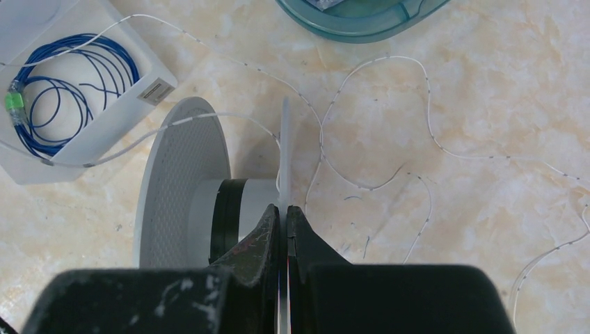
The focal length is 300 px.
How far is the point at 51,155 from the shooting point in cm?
32.7

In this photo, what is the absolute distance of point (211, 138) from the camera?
0.713 feet

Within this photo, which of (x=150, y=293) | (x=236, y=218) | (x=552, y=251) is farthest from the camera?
(x=552, y=251)

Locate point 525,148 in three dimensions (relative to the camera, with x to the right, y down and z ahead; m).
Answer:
(0.248, -0.022, 0.320)

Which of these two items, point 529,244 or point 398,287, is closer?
point 398,287

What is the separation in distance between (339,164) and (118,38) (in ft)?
0.920

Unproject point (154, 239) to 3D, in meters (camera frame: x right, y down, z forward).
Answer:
(-0.067, 0.033, 0.142)

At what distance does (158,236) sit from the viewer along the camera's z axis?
0.146 m

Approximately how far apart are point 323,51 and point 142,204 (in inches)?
10.25

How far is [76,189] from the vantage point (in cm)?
33.4

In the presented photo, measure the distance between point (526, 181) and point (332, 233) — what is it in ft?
0.709

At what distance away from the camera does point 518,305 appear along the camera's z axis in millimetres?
320

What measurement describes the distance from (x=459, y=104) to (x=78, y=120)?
41.7 centimetres

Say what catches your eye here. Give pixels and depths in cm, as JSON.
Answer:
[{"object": "table", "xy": [389, 104], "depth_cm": 32.4}, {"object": "white tray", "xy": [110, 129], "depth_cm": 30.4}]

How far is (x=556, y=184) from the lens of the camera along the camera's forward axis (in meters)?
0.319

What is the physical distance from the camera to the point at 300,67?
1.072 feet

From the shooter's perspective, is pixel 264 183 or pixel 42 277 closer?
pixel 264 183

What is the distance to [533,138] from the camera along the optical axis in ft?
1.049
